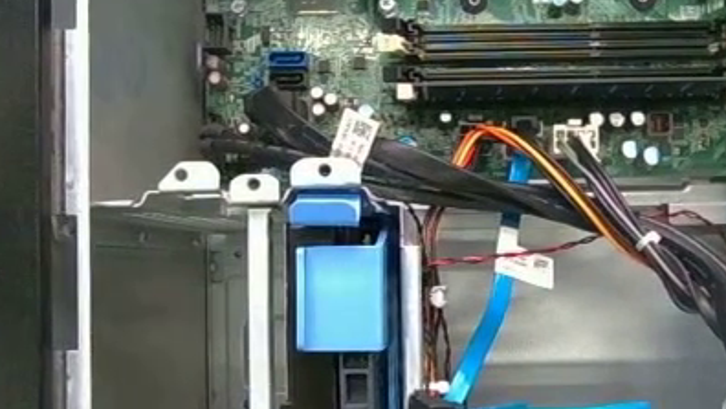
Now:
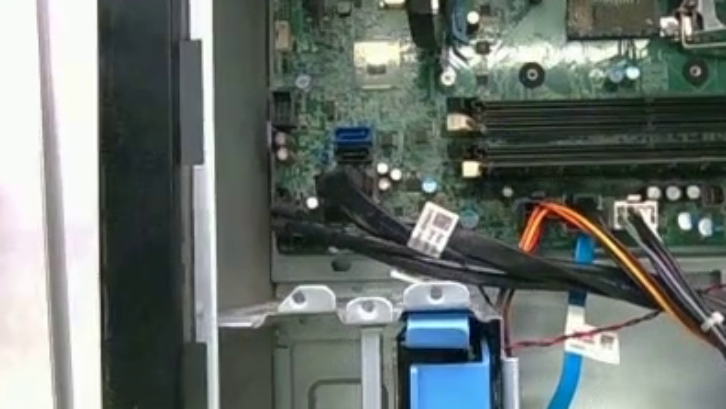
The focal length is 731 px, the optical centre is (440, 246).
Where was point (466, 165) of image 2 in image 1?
[401, 87]
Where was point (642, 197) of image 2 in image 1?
[583, 122]
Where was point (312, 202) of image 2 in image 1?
[244, 128]
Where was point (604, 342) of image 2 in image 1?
[537, 265]
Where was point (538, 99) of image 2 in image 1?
[478, 24]
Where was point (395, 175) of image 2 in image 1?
[329, 99]
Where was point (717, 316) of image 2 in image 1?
[653, 235]
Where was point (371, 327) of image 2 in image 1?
[257, 207]
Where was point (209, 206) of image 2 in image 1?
[83, 72]
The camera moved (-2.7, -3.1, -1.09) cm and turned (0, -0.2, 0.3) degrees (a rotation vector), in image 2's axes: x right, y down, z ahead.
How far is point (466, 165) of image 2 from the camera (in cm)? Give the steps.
Match in image 1: (401, 87)
Lens distortion: small
With the camera's turn undone = (401, 87) rotated by (0, 0.2, -0.3) degrees = (403, 87)
Parallax in y = 87 - 165 = -78 px
Pixels from centre = 87 - 246 = -159 px
Depth = (focal length * move down - pixels from centre * move ahead) / parallax = (731 * (-3.1) - (-159) * (-1.09)) / (-78) = (-2266.1 - 173.31) / (-78) = -2439.41 / (-78) = 31.3 cm
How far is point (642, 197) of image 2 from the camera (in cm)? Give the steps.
Match in image 1: (583, 122)
Lens distortion: small
With the camera's turn undone = (583, 122) rotated by (0, 0.2, -0.3) degrees = (585, 121)
Parallax in y = 121 - 197 = -76 px
Pixels from centre = 121 - 246 = -125 px
Depth = (focal length * move down - pixels from centre * move ahead) / parallax = (731 * (-3.1) - (-125) * (-1.09)) / (-76) = (-2266.1 - 136.25) / (-76) = -2402.35 / (-76) = 31.6 cm
